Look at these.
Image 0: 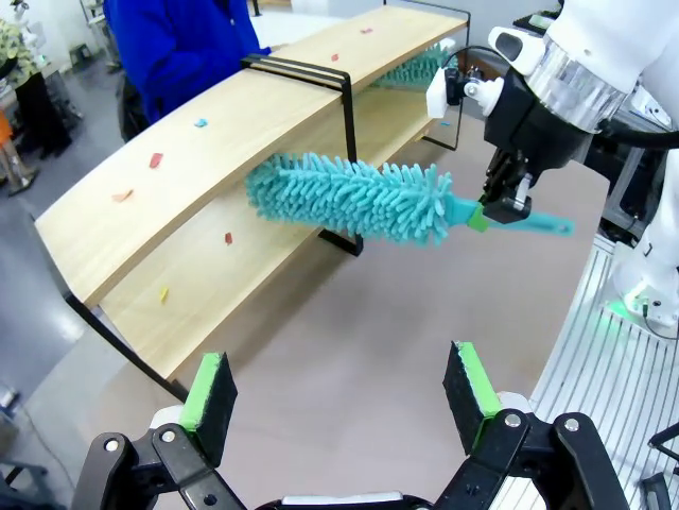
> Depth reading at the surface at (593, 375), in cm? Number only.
67.3
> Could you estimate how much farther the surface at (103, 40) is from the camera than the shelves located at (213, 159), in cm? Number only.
343.3
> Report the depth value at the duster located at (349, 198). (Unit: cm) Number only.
44.2
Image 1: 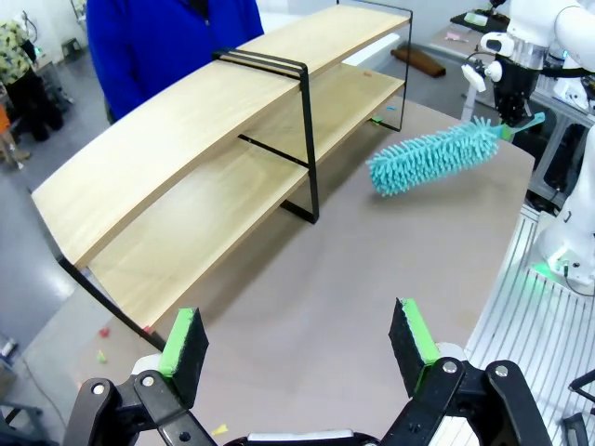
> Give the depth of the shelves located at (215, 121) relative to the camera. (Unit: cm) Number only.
42.7
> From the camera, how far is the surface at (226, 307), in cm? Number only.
63.1
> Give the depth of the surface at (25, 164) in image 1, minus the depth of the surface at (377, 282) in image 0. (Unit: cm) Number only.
178.9
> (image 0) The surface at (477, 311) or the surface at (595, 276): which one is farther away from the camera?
surface at (595, 276)
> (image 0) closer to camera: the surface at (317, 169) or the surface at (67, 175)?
surface at (317, 169)
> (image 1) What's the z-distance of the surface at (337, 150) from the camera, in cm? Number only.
87.9
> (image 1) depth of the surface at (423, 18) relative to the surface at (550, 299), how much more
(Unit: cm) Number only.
202.2
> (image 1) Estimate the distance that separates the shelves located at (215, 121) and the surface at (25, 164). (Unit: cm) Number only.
329.9
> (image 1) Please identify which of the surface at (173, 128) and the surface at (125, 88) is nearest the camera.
surface at (173, 128)
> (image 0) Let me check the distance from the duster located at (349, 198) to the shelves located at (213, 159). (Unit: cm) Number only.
16.1
